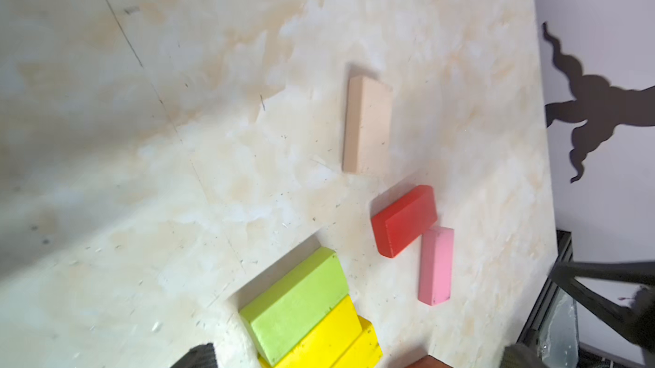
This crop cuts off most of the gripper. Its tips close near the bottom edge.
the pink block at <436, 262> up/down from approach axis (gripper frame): 87 mm down.
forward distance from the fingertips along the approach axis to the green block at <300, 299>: 67 mm.
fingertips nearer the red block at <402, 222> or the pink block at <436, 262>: The red block.
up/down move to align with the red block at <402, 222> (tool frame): 38 mm down.
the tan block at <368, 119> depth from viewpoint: 211 mm.
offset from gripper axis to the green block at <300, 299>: 30 mm to the left, 42 mm down.
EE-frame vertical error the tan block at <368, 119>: 32 mm up.
